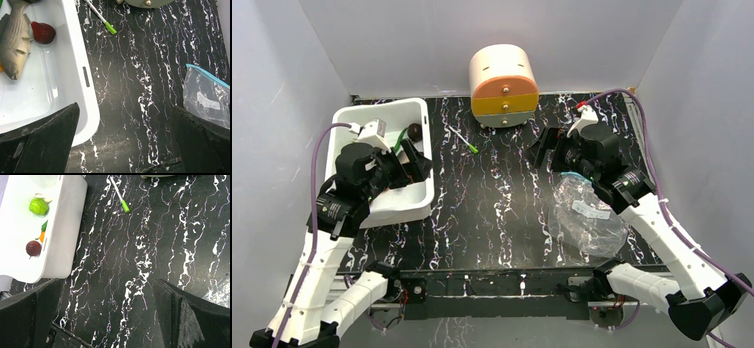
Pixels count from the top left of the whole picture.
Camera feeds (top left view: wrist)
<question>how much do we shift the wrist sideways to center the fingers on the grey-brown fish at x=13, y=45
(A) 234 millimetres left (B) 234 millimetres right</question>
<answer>A</answer>
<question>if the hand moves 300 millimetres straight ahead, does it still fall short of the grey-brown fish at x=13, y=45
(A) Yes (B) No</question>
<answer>B</answer>
